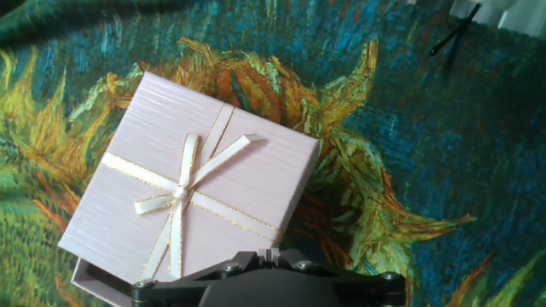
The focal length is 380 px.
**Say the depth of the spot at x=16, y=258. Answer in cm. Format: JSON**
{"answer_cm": 41.8}

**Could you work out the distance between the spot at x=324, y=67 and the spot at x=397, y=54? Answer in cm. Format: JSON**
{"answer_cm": 6.3}

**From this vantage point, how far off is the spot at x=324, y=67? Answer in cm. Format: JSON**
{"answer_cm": 34.5}

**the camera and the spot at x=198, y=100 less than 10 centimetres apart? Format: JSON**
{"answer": false}

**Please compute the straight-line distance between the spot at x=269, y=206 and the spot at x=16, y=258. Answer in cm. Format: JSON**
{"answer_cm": 31.6}

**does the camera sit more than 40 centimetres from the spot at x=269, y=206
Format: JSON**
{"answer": false}

